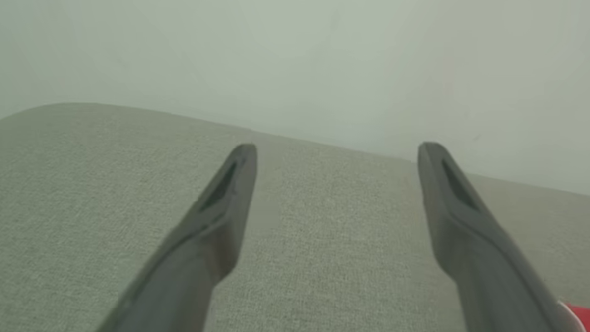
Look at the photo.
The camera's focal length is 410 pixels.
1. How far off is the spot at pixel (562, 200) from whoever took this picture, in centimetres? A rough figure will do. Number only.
44
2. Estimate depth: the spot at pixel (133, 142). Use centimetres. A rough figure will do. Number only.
41
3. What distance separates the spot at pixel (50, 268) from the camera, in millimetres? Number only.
257
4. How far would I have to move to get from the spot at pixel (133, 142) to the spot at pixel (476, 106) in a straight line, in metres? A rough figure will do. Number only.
0.48
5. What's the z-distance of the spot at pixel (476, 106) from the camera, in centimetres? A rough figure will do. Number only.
59
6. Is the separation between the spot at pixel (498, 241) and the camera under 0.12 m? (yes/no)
Yes
